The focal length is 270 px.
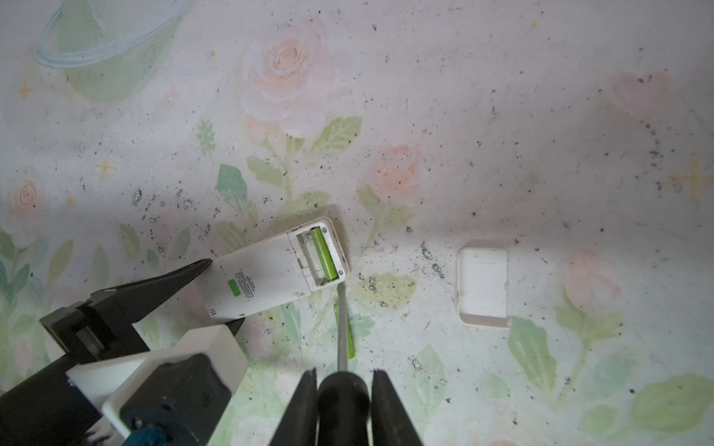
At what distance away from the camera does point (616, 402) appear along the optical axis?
19.1cm

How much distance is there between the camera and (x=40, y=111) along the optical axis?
332mm

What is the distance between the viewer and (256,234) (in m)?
0.256

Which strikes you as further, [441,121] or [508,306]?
[441,121]

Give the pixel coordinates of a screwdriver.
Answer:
(342, 323)

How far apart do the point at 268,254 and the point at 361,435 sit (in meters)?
0.180

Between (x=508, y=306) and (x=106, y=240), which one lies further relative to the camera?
(x=106, y=240)

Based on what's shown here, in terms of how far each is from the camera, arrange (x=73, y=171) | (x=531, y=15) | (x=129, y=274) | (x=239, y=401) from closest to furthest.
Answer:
(x=531, y=15), (x=239, y=401), (x=129, y=274), (x=73, y=171)

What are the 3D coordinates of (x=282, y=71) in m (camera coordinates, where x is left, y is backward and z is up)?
(0.074, -0.264, 0.138)

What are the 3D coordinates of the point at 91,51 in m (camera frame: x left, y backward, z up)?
(0.326, -0.320, 0.198)

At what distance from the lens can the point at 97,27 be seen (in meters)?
0.321

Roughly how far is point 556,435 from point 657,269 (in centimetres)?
13.0

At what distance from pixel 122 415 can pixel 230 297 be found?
0.129 metres

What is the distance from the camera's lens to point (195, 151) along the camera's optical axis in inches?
10.93

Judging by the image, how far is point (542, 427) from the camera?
0.198 m

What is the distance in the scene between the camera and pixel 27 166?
1.083 feet

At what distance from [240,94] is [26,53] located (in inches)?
13.52

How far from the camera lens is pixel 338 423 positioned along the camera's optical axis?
68mm

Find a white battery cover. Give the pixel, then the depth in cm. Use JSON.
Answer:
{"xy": [484, 281], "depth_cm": 21.1}
